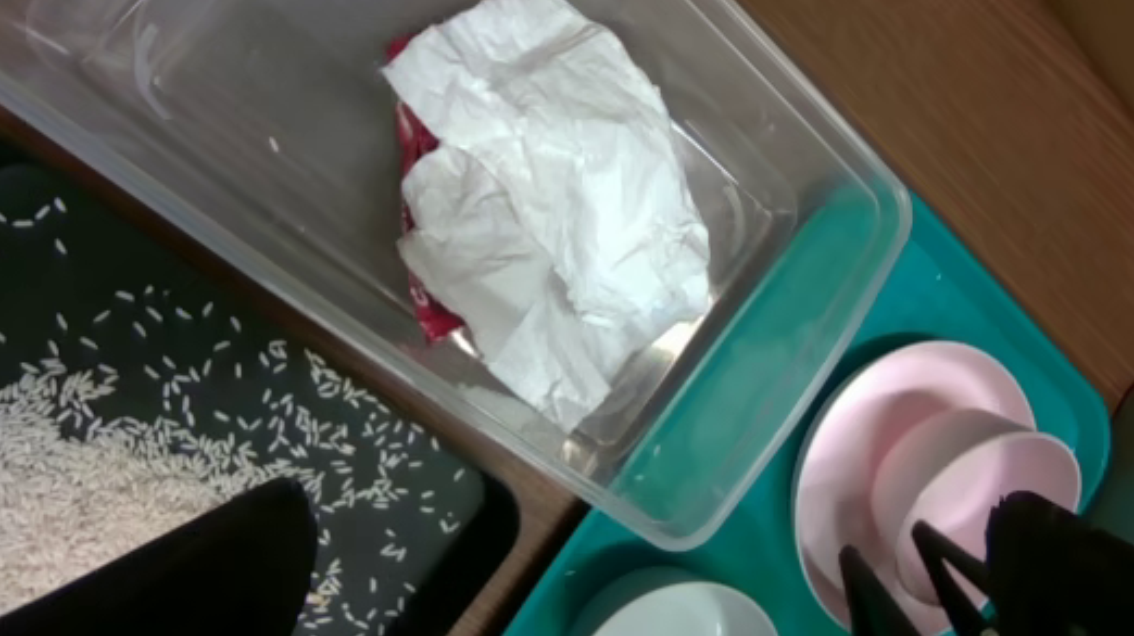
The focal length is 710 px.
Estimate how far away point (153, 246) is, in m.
0.295
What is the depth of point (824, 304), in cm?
33.1
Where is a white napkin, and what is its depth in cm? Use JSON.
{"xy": [557, 244], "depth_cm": 30.6}
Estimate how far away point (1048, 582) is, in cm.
8.1
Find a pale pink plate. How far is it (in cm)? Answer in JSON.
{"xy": [939, 376], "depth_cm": 43.9}
